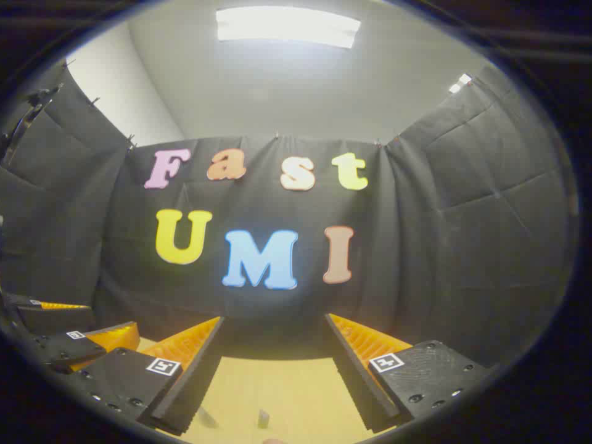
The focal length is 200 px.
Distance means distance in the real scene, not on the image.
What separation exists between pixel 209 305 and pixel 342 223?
807 mm

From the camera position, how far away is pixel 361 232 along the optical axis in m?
1.03

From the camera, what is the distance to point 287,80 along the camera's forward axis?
161.5 cm

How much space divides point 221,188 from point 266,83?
65.48 inches

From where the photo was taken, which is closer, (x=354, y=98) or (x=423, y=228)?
(x=423, y=228)

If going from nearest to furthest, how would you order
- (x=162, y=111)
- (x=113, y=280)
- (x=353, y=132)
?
(x=113, y=280), (x=162, y=111), (x=353, y=132)

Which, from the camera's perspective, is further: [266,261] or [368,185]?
[368,185]

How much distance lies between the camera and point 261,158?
1105 millimetres

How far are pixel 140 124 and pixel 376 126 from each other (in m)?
2.81

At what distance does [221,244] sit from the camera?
889mm

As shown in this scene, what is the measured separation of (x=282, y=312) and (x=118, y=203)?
114.2 cm

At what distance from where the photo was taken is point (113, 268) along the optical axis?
0.71m

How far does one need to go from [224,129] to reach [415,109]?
2.61 meters

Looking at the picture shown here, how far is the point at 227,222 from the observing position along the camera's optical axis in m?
0.93

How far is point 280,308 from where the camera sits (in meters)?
0.82

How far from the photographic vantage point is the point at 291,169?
3.622 feet

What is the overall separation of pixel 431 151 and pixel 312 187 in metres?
0.82

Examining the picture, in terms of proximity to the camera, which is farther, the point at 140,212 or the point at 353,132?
the point at 353,132

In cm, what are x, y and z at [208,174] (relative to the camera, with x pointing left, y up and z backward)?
(49.6, 31.7, -102.0)

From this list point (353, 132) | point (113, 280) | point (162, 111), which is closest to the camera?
point (113, 280)

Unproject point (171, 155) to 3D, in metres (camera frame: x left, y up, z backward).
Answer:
(0.766, 0.491, -0.995)

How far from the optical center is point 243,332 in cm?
74.5

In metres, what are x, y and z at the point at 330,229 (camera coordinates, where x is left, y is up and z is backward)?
(-0.179, -0.044, -0.998)
